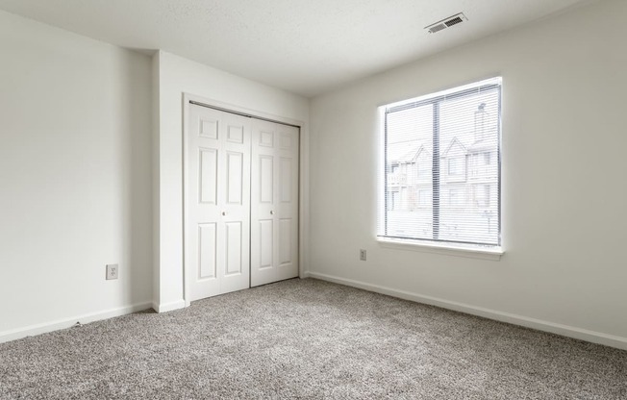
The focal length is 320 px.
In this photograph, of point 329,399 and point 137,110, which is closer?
point 329,399

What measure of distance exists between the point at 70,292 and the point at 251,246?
5.69ft

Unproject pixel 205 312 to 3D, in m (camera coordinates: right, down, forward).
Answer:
(-0.99, 1.03, 2.95)

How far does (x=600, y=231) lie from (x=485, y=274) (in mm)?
866

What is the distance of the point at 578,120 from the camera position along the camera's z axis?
2.37 metres

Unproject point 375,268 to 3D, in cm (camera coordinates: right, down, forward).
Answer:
(70, 78, 364)

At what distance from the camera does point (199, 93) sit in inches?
129

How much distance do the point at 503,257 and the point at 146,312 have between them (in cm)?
319

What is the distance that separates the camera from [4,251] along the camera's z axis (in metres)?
2.36

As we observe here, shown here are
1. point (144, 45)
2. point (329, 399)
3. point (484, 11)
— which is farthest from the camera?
point (144, 45)

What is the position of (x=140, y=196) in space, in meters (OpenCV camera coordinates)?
(-1.64, -0.03, 3.06)

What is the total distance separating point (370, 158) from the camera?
3.68m

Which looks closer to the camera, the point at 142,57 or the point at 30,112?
the point at 30,112

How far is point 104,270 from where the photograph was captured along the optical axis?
2.82m

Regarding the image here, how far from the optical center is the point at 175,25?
260cm

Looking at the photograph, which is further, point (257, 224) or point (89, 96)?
point (257, 224)

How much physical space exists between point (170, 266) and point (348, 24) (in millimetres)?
2667

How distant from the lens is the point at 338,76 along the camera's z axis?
3.66m

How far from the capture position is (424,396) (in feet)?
5.41

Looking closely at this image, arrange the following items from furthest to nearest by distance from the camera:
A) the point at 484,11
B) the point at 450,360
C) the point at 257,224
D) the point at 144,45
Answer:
1. the point at 257,224
2. the point at 144,45
3. the point at 484,11
4. the point at 450,360

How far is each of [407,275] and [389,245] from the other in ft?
1.17

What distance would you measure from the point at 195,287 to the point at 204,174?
3.82ft

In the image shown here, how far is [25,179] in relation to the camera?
244 centimetres
